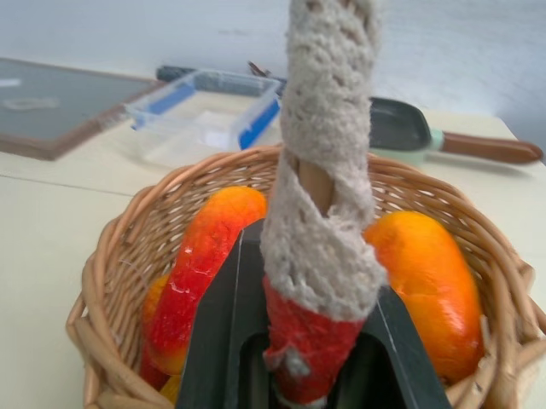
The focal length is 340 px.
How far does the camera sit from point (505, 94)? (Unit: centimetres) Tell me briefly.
In this image, the depth of point (505, 94) is roughly 63.7cm.
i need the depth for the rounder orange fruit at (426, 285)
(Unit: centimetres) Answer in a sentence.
The camera is separated from the rounder orange fruit at (426, 285) by 14.1cm.
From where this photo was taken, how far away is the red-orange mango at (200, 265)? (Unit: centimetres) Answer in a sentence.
The camera is separated from the red-orange mango at (200, 265) by 14.7cm.
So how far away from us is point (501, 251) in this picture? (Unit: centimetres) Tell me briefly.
The range from the camera to point (501, 251) is 15.4cm.
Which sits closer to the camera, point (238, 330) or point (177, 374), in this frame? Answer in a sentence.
In the comparison between point (238, 330) and point (177, 374), the closer to the camera is point (238, 330).
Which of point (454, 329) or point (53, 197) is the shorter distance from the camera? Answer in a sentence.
For point (454, 329) versus point (53, 197), closer to the camera is point (454, 329).
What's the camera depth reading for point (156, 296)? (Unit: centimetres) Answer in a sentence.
Seen from the camera, point (156, 296) lies at a depth of 15.2cm.
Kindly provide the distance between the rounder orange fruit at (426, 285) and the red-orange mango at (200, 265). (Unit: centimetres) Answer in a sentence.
The distance separating the rounder orange fruit at (426, 285) and the red-orange mango at (200, 265) is roughly 9.7cm.
